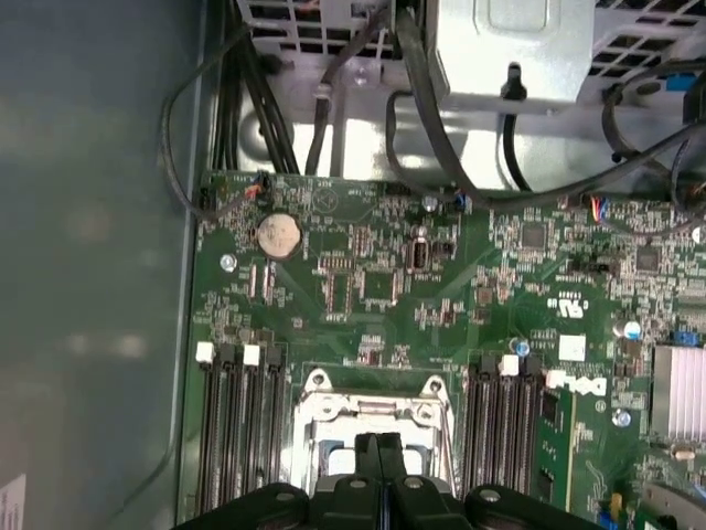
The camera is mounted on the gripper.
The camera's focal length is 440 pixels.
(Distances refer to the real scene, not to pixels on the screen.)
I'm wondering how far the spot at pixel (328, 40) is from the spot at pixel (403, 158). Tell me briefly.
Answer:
Roughly 6.7 centimetres in a straight line.
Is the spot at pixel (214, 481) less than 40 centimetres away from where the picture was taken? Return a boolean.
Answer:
True
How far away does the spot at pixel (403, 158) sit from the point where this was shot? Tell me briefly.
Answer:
Somewhere near 22.7 centimetres.
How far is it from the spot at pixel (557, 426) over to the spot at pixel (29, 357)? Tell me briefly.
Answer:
19.3 centimetres
